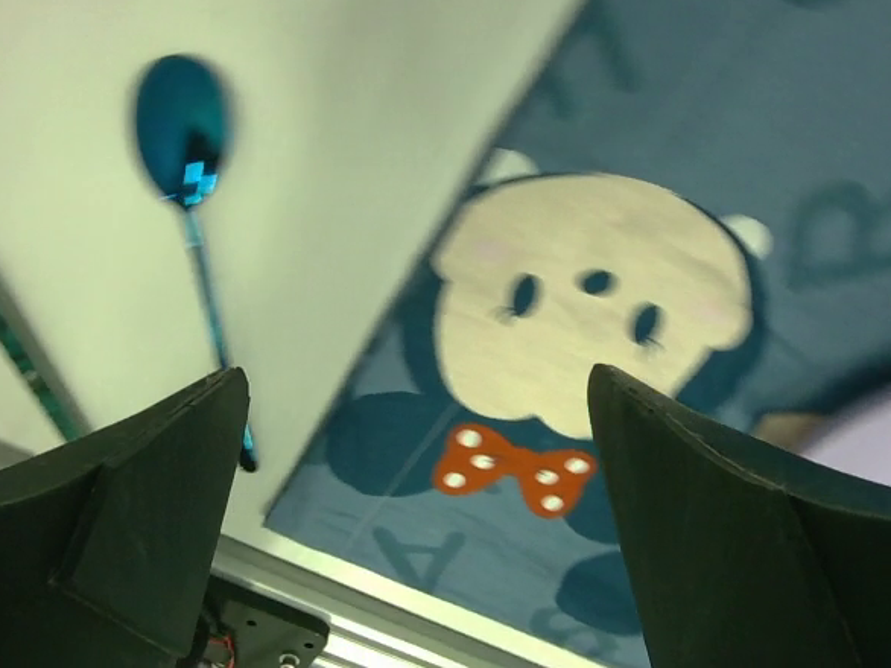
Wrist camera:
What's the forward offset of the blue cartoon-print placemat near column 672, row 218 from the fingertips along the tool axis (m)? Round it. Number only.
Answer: 0.10
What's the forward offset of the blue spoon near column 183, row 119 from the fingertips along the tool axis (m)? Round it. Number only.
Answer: 0.12
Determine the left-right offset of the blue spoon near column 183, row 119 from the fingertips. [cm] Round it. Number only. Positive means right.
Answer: -9
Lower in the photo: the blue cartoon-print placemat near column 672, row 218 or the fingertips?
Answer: the fingertips
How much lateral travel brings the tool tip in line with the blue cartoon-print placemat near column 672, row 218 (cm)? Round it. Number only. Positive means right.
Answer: +10
